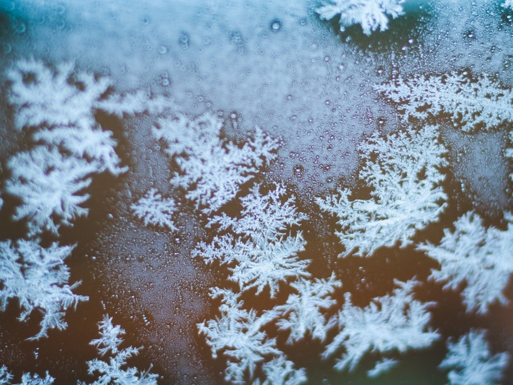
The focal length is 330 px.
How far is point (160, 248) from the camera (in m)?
0.04
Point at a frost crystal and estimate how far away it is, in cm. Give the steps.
Location: (393, 192)
Edges: (344, 255), (436, 128)
Size in the image = sqrt((436 - 344)^2 + (255 - 128)^2) = 157 px
True size: about 2.0 cm
Distance = focal length * true size / size in the image = 330 * 2.0 / 157 = 4.2 cm
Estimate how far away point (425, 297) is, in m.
0.04
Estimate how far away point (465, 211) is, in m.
0.04
